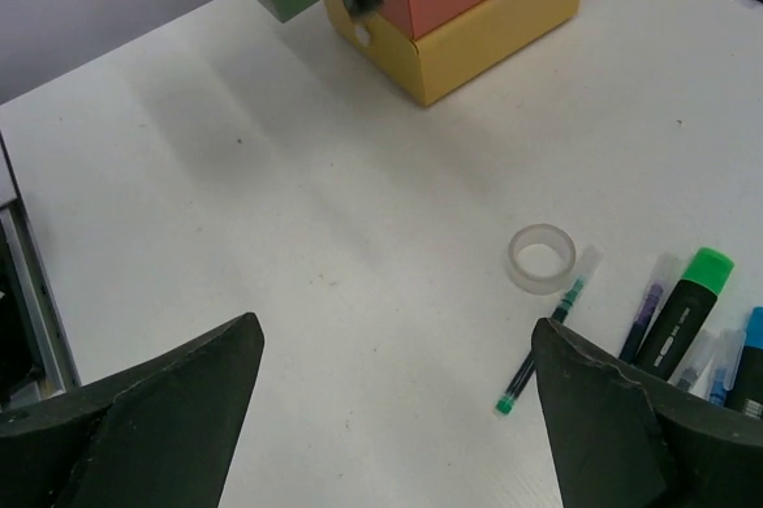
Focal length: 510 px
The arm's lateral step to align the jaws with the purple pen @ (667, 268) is 19.1 cm right.
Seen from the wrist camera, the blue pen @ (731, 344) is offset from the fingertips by 21.7 cm right.
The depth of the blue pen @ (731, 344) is 34.0 cm.
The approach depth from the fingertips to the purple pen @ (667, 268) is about 16.1 cm.
